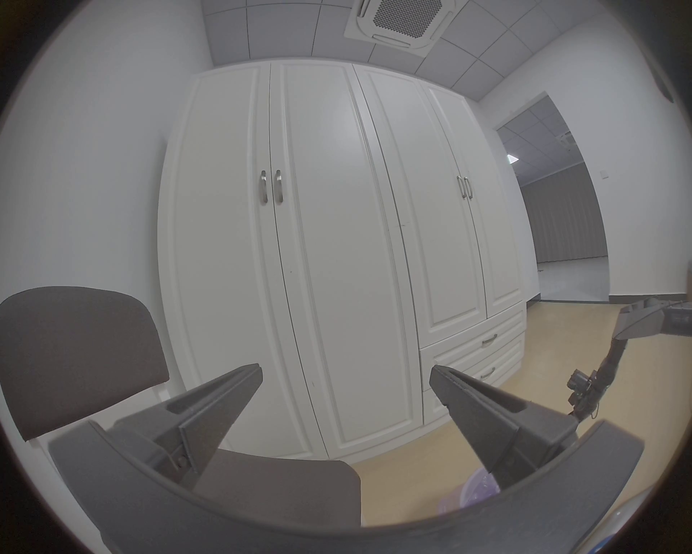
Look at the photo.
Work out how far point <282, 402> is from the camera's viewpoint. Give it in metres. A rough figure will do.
About 0.50 metres
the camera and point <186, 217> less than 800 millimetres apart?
Yes
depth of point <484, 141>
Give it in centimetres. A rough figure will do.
About 79 centimetres
